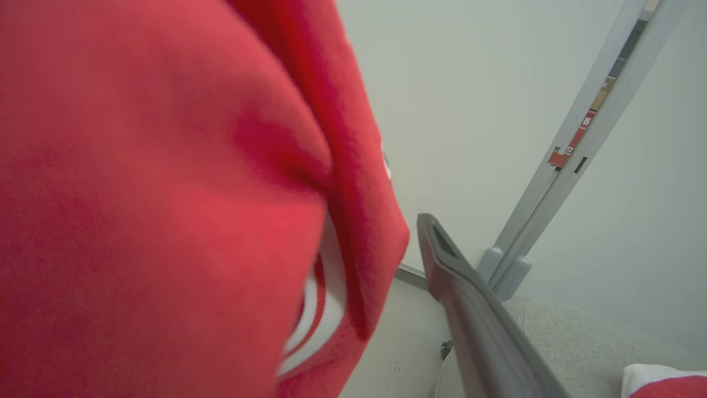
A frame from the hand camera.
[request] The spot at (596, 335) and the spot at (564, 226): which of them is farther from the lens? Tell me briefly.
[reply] The farther one is the spot at (564, 226).
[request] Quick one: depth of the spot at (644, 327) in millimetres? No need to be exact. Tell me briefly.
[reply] Roughly 602 mm from the viewpoint.
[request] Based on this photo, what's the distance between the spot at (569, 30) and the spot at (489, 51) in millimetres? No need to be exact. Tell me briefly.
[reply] ~129 mm
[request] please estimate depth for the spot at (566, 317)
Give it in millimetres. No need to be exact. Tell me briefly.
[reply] It's roughly 360 mm from the lens.
